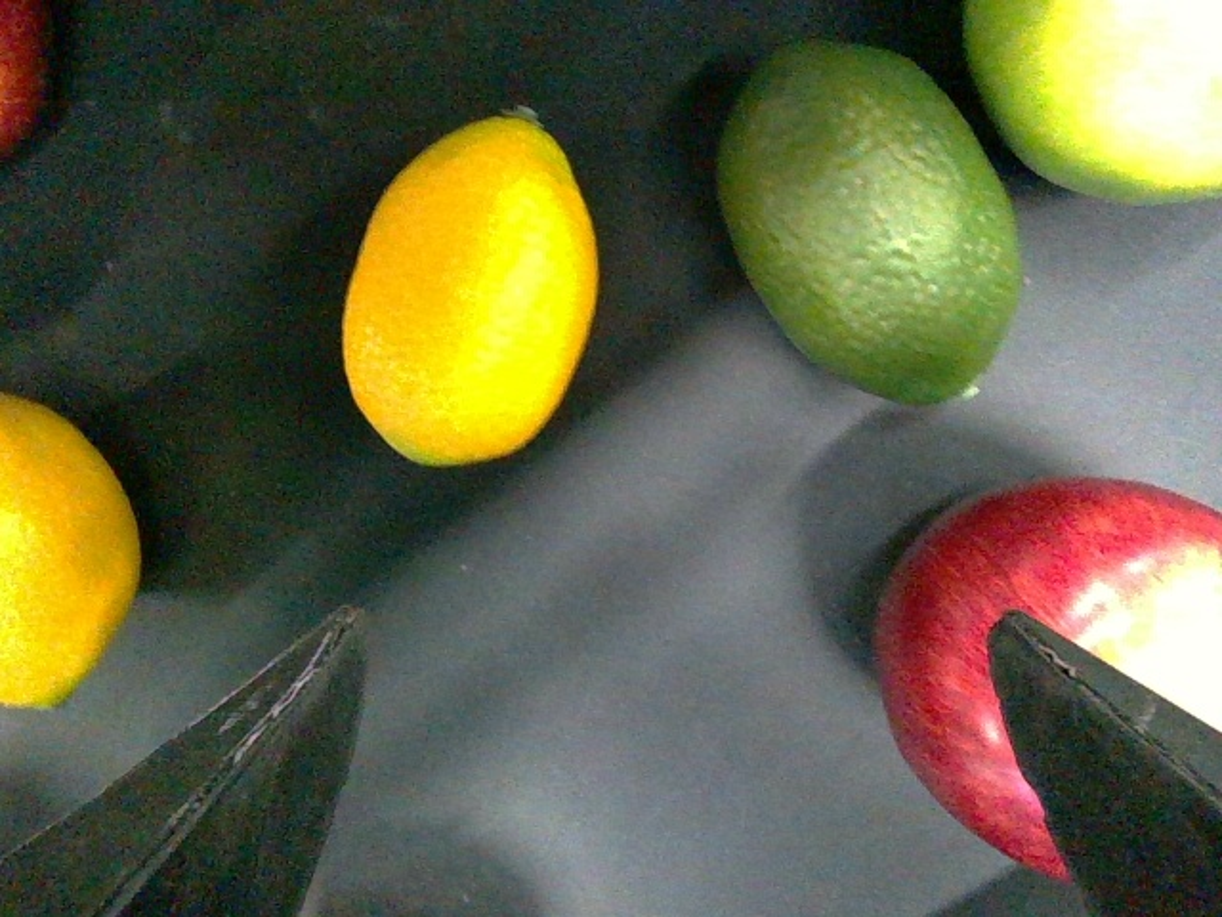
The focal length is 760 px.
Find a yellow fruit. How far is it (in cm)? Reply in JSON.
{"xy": [58, 554], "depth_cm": 19.6}
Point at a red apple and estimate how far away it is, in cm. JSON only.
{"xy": [959, 660], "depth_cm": 15.7}
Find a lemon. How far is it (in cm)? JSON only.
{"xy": [472, 287], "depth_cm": 16.3}
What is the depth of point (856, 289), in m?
0.154
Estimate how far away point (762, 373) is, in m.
0.204
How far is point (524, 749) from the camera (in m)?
0.229
